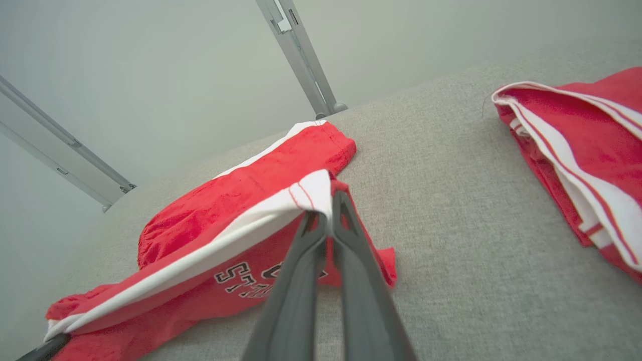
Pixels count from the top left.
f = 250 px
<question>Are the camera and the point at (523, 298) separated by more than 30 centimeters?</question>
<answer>No.</answer>
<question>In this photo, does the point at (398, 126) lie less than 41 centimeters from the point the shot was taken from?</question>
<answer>Yes.</answer>
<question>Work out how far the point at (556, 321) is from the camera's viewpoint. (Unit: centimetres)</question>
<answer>12.7 centimeters.</answer>
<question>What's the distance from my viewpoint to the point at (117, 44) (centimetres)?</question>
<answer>58.1 centimeters.</answer>
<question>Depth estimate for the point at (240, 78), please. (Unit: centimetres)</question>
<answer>61.9 centimeters.</answer>
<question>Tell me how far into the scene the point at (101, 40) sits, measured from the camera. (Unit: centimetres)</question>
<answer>57.7 centimeters.</answer>
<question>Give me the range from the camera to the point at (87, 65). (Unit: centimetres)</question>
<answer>62.6 centimeters.</answer>
